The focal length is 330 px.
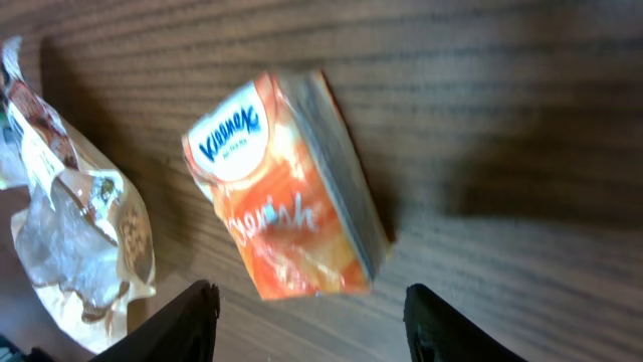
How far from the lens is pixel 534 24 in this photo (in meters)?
0.08

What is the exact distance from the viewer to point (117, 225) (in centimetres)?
16.0

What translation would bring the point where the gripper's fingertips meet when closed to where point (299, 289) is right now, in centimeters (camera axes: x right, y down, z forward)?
(-0.6, 0.3, 1.7)

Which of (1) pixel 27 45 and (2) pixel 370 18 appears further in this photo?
(1) pixel 27 45

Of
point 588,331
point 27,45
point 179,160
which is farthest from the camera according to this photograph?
point 27,45

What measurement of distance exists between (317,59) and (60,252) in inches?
7.79

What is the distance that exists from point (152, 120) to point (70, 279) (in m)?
0.12

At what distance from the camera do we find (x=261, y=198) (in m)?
0.11

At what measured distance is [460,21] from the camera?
0.09 meters

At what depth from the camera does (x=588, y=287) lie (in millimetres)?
98

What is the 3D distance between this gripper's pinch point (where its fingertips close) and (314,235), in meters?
0.02

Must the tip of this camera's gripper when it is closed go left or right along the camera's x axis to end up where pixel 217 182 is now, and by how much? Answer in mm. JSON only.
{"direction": "left", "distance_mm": 34}

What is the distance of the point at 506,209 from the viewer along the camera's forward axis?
0.331ft

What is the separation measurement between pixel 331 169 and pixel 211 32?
3.03 inches

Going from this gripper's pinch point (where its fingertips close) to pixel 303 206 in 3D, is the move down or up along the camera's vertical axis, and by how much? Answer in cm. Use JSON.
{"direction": "up", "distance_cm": 2.6}

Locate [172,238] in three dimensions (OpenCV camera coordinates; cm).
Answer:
(-8.8, 3.6, 19.6)

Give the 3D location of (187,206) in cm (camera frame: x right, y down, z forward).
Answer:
(-7.2, 1.5, 17.8)

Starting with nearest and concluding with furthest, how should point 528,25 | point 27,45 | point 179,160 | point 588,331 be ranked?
point 528,25 < point 588,331 < point 179,160 < point 27,45

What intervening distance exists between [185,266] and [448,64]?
0.601 ft

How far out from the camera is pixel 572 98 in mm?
84

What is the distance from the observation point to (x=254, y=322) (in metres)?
0.19

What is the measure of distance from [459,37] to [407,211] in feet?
0.19

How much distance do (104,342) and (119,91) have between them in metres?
0.18

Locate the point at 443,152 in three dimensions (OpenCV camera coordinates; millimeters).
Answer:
(40, -9, 104)

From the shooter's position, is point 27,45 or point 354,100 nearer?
point 354,100

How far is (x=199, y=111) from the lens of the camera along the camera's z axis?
147 millimetres
